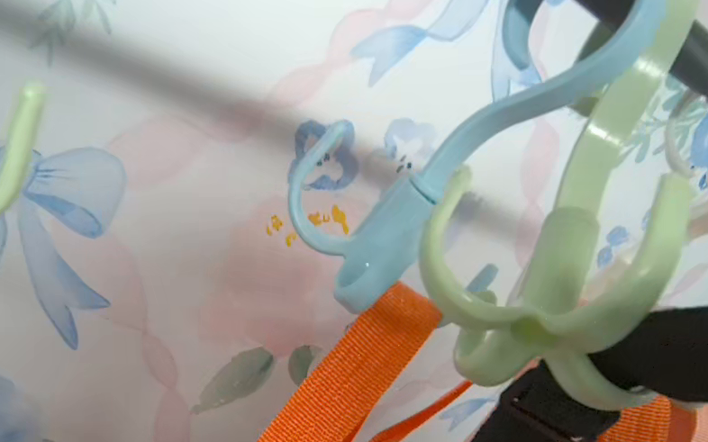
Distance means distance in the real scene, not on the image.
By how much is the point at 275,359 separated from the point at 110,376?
0.148m

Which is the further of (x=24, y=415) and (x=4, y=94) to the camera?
(x=24, y=415)

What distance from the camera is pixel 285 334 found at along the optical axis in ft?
1.769

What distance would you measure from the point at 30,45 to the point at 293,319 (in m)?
0.286

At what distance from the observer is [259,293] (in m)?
0.512

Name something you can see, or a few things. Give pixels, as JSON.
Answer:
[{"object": "pale green hook", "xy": [554, 311]}]

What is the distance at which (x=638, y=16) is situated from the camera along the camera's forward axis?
0.601 ft

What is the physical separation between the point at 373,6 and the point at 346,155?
0.328ft

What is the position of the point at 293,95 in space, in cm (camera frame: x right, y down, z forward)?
(-4.8, -8.2, 46.5)

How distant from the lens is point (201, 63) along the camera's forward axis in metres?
0.427

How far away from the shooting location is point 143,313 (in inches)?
18.61

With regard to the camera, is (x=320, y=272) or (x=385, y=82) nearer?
(x=385, y=82)

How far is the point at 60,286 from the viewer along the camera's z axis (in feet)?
1.427

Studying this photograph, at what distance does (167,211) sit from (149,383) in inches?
5.87

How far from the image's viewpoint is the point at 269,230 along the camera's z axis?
1.625ft

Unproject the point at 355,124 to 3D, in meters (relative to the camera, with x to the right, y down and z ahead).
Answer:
(-0.003, -0.066, 0.496)

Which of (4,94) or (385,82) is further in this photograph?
(385,82)

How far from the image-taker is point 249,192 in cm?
47.6
